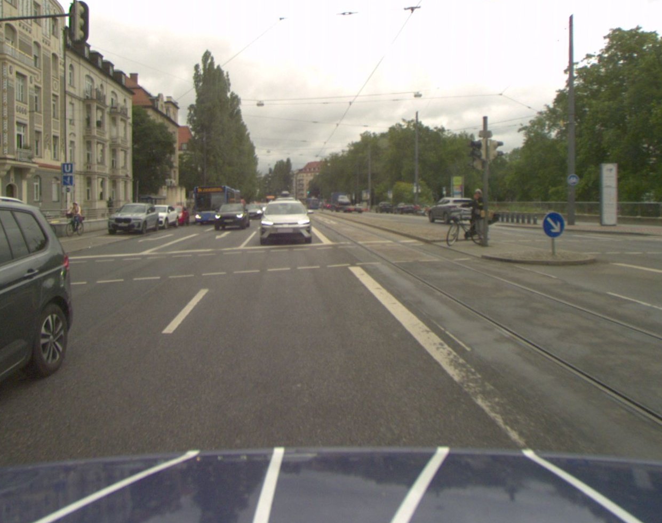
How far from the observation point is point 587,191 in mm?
64947

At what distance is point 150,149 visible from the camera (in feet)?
206

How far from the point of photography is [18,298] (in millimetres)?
3699

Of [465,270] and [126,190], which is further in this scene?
[126,190]

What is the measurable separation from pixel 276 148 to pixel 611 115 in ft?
145

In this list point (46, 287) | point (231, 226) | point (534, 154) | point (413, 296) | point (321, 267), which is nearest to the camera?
point (46, 287)

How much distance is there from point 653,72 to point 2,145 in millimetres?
66671

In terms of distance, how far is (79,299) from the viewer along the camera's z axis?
330 inches

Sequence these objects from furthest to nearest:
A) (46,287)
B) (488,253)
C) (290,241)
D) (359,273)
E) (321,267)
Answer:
(290,241) > (488,253) > (321,267) > (359,273) > (46,287)

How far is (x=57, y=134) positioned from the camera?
132ft

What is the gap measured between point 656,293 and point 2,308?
30.0 feet

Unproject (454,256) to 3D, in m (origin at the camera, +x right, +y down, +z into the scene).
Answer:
(3.22, -0.20, 13.65)

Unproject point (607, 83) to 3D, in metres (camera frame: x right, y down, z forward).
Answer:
(35.41, -23.44, 65.30)

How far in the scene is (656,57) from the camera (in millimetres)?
57544

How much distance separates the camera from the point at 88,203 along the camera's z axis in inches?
1862

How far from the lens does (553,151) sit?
74.5 metres

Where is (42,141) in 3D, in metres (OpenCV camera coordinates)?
(-24.64, -10.10, 37.88)

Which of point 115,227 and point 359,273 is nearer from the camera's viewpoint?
point 359,273

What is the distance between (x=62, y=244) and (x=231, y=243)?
743 centimetres

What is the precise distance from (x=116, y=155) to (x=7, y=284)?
58.9 m

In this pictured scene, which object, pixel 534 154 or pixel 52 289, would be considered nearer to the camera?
pixel 52 289

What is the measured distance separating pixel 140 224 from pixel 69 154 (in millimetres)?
25279

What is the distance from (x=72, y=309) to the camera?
7616 mm
